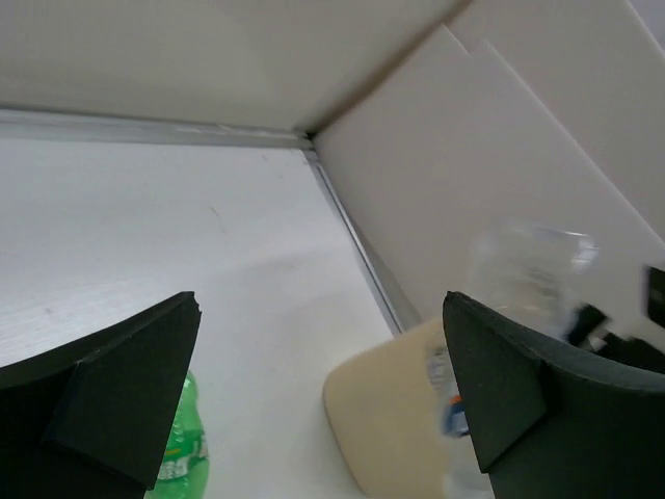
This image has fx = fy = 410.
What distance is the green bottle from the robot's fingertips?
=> 0.327 meters
